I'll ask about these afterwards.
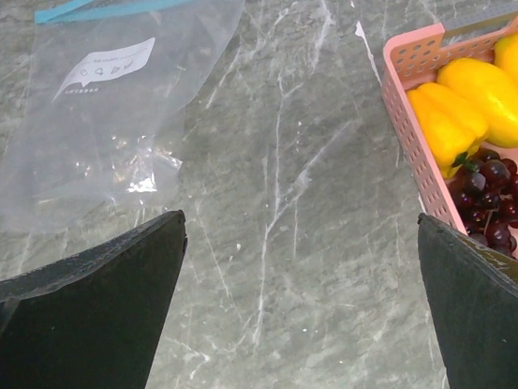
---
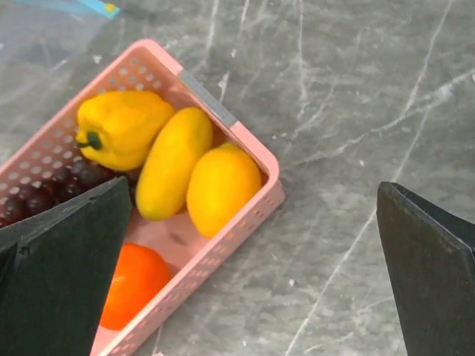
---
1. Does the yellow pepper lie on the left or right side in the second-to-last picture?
right
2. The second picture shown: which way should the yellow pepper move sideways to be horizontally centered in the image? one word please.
right
